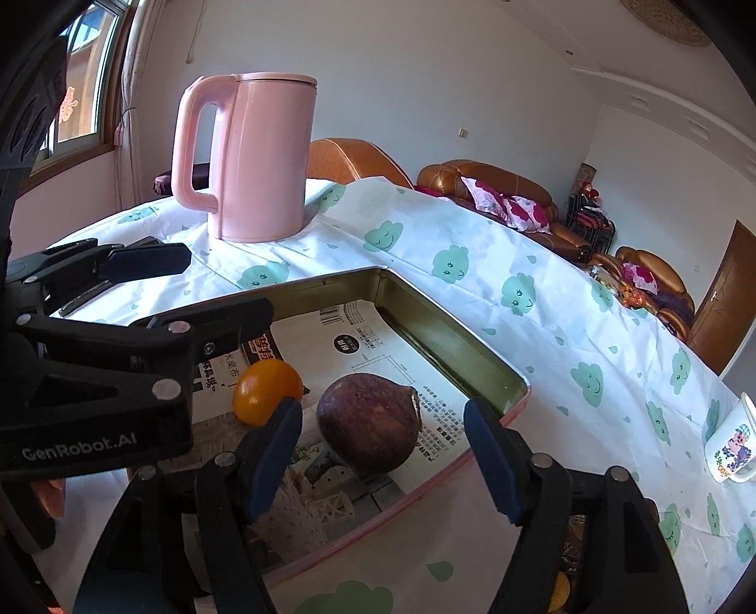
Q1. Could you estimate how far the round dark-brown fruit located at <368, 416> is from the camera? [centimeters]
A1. I'd estimate 11.7 cm.

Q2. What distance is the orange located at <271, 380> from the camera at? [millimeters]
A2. 143 mm or so.

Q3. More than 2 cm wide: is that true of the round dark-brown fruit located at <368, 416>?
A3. yes

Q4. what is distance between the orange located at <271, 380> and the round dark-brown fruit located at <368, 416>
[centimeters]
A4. Somewhere around 5.9 cm.

